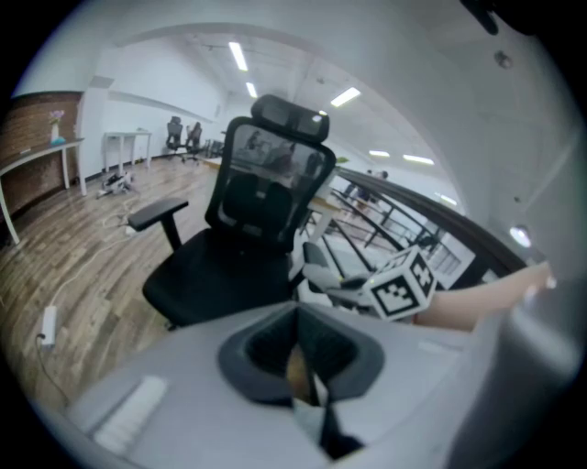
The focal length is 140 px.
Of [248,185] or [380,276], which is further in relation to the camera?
[248,185]

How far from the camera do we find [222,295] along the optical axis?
1.334 feet

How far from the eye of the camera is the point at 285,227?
0.649m

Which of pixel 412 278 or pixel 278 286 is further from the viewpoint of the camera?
pixel 278 286

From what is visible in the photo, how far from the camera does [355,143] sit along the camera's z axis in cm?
538.5

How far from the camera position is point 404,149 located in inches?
150.67

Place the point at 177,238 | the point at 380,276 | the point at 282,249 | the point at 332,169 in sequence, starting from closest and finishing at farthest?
the point at 380,276 → the point at 177,238 → the point at 332,169 → the point at 282,249

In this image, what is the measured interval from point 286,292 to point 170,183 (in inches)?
101.29

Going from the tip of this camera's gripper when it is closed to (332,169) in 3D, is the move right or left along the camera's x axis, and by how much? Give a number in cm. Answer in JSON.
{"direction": "right", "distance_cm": 16.5}

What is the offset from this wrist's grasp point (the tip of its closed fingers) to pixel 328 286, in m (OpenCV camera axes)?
(0.067, 0.057, 0.178)

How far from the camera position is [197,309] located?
333mm

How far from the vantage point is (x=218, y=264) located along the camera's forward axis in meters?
0.499

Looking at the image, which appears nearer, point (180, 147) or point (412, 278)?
point (412, 278)

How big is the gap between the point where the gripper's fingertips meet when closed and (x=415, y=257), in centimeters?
16.0

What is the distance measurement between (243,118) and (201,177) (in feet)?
8.681

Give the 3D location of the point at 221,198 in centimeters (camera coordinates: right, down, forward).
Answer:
(-33.5, -17.4, 57.5)

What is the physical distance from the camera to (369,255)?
2.044 m

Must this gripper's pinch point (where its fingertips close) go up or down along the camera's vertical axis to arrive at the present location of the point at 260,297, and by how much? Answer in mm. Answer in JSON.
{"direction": "down", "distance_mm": 169}

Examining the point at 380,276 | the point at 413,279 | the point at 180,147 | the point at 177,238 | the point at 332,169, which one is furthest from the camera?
the point at 180,147

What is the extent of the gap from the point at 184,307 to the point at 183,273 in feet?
0.413

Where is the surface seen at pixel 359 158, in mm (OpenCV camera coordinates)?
(2952, -3552, 5400)

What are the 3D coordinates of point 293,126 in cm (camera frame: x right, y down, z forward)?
(-0.7, -49.3, 52.2)

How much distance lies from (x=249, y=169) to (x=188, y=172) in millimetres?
2963

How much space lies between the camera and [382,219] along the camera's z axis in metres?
2.045

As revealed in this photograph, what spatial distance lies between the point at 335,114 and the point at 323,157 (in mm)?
5810

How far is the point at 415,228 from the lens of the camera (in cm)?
312.9

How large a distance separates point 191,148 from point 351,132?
5.962 meters
